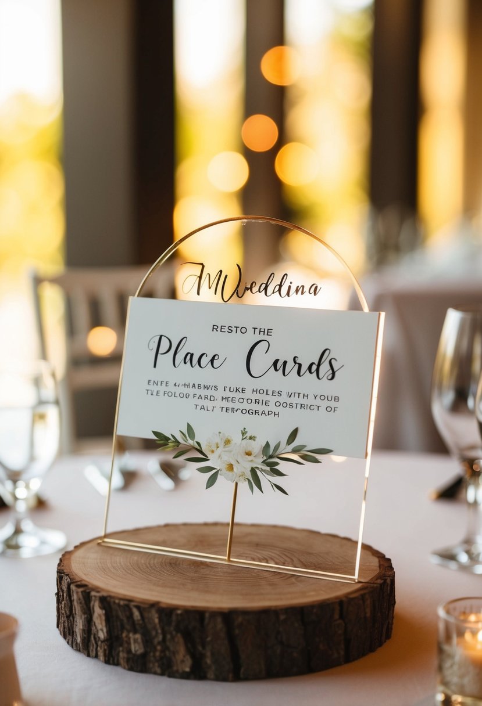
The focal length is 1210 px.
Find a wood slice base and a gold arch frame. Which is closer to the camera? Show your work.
Wood slice base: pixel (223, 603), depth: about 87.3 cm
Gold arch frame: pixel (235, 492), depth: about 98.3 cm
Compare the depths: 87.3 < 98.3
Answer: wood slice base
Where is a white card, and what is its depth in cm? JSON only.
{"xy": [249, 372], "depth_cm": 99.1}
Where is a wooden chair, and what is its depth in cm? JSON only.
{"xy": [77, 341], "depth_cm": 215.1}
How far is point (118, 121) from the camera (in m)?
2.987
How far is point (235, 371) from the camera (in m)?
0.996
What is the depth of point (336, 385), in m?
0.971
